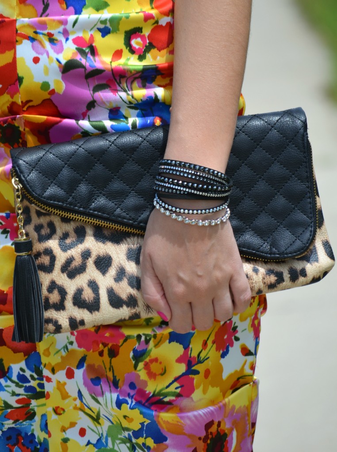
[INFO] the black leather tassel near x=27, y=295 breadth: 1 inch
[INFO] spatial distance the quilted black leather flap near x=135, y=171 to the black leather tassel near x=27, y=295: 6 inches
[INFO] object length the quilted black leather flap near x=135, y=171: 11 inches
